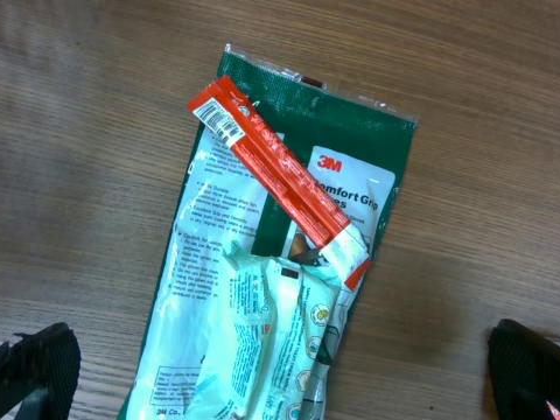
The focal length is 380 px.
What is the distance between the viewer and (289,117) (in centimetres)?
24.9

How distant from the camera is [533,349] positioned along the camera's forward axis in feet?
0.248

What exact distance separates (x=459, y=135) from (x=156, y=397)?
263mm

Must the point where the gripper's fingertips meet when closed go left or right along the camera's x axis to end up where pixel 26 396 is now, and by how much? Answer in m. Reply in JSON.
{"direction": "left", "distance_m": 0.051}

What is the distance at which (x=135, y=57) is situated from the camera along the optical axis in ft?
0.822

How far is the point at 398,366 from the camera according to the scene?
0.859 ft

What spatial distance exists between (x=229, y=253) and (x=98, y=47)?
0.526ft

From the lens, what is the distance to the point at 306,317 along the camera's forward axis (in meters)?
0.220

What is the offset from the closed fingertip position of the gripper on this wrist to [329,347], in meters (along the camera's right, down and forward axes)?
(0.029, 0.052, 0.141)

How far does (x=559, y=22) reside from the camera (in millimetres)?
278

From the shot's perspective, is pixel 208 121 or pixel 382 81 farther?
pixel 382 81

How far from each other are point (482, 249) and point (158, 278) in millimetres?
227

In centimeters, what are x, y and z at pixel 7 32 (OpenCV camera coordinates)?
(-17.3, -11.3, 24.4)

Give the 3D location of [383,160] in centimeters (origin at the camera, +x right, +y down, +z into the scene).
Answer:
(7.0, -3.4, 25.6)

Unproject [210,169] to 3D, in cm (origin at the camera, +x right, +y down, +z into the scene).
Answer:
(-4.3, -2.5, 24.0)

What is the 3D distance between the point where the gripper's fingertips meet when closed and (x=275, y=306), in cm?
12.3

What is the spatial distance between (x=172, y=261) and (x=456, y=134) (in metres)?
0.215

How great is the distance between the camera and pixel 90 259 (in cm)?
24.6

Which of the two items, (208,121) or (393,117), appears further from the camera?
(393,117)

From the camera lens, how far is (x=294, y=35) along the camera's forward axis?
0.853 feet

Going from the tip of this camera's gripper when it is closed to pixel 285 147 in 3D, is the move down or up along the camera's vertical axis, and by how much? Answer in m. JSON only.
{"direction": "up", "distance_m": 0.072}

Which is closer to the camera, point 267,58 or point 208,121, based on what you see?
point 208,121

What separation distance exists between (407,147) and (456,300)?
0.115 m

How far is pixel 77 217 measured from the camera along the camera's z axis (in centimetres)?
24.6

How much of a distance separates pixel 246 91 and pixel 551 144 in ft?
0.752
